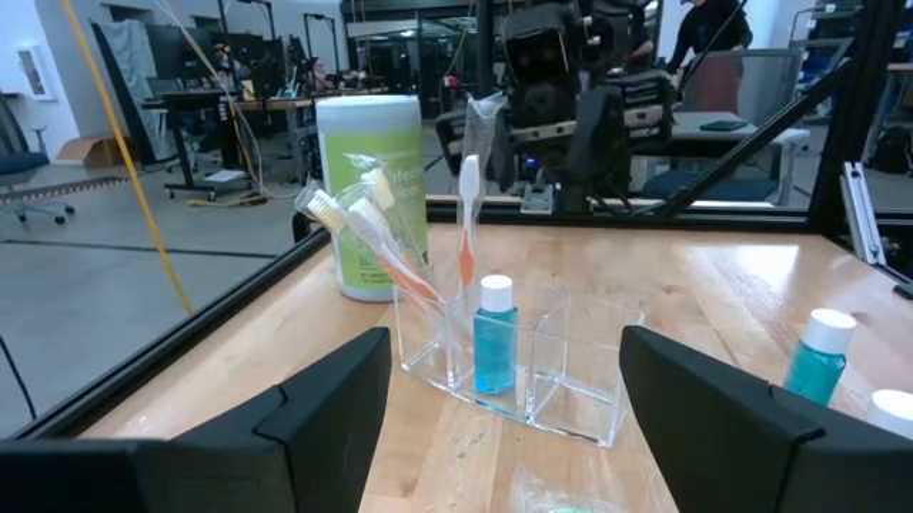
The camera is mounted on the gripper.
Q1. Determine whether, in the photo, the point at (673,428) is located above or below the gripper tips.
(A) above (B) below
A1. B

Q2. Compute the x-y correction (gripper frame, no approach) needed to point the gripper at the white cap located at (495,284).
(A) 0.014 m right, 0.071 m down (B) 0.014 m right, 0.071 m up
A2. A

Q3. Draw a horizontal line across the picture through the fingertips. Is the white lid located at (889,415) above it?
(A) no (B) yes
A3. A

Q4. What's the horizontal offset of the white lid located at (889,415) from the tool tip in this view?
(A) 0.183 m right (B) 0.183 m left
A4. A

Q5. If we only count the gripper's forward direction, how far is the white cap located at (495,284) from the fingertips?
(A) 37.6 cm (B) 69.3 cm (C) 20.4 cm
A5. C

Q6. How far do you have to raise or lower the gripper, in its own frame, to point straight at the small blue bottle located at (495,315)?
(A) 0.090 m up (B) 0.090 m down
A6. B

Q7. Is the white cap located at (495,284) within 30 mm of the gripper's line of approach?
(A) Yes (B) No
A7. B

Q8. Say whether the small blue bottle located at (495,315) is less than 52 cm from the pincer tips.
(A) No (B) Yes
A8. B

